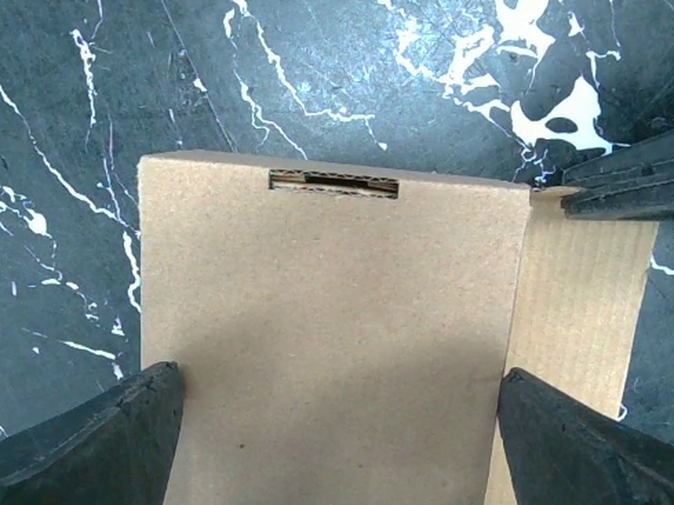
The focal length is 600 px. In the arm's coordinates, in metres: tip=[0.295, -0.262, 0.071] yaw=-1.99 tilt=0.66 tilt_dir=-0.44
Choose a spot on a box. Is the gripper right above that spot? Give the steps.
Box: pixel (335, 302)
Going straight down, the gripper lands at: (338, 380)
Gap right in the image ≈ 0.000 m
Gap up in the image ≈ 0.021 m
Image right, in the arm's axes = (cos(yaw), sin(yaw)) = (cos(-1.99), sin(-1.99)) = (-0.407, -0.913)
Image up, in the arm's axes = (-sin(yaw), cos(yaw)) = (0.913, -0.407)
Move = gap right · image right + gap up · image up = 0.000 · (-0.407, -0.913) + 0.021 · (0.913, -0.407) = (0.019, -0.009) m
New position = tip + move = (0.295, -0.262) + (0.019, -0.009) = (0.314, -0.271) m
Length of the move = √(0.019² + (-0.009)²) = 0.021 m
Lined up (within 0.02 m)? 0.021 ≥ 0.02, so no
